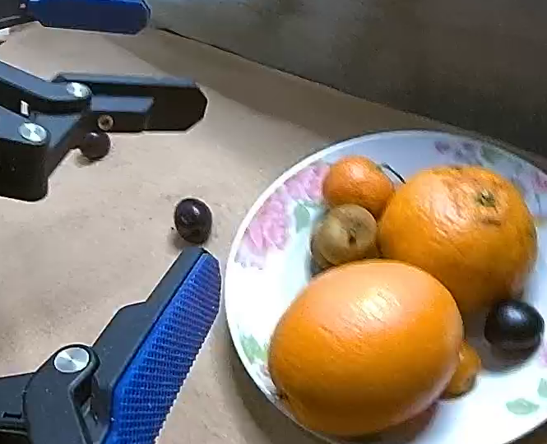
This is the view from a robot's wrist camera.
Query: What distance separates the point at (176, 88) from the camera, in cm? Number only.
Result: 16.4
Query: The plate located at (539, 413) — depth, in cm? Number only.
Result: 17.1
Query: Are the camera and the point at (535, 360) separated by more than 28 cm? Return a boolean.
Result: False
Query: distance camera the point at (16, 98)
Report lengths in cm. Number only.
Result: 13.1
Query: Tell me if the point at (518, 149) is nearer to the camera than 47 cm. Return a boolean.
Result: True
